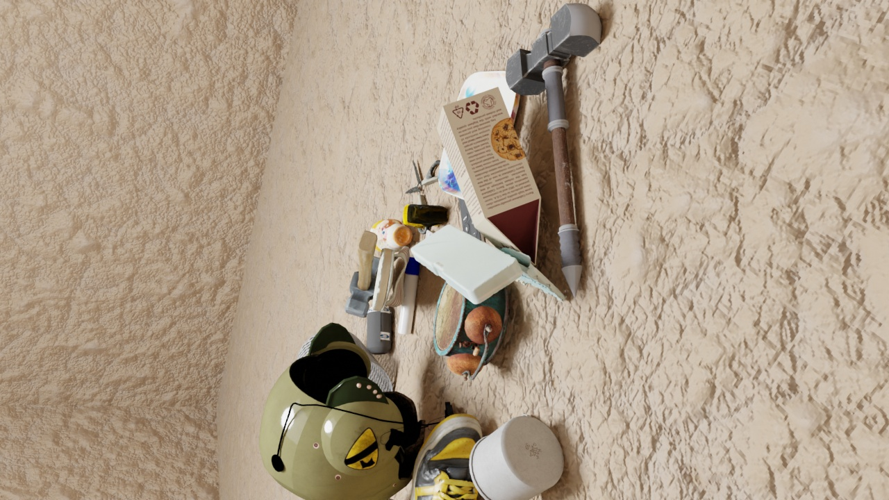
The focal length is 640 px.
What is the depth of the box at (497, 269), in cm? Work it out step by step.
Opposite edges: (418, 242), (564, 299)
Physical size across the line of sight ≈ 19.0 cm
Apparent size = √((564 - 418)² + (299 - 242)²) = 157 px
Distance = focal length × physical size / apparent size = 640 × 19.0 / 157 = 77.5 cm
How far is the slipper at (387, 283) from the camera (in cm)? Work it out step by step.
Opposite edges: (394, 250), (380, 311)
Physical size across the line of sight ≈ 10.6 cm
Apparent size = √((394 - 380)² + (311 - 250)²) = 63 px
Distance = focal length × physical size / apparent size = 640 × 10.6 / 63 = 107.7 cm
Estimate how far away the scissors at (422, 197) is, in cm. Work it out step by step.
Opposite edges: (435, 160), (428, 231)
Physical size across the line of sight ≈ 12.5 cm
Apparent size = √((435 - 428)² + (231 - 160)²) = 71 px
Distance = focal length × physical size / apparent size = 640 × 12.5 / 71 = 112.7 cm
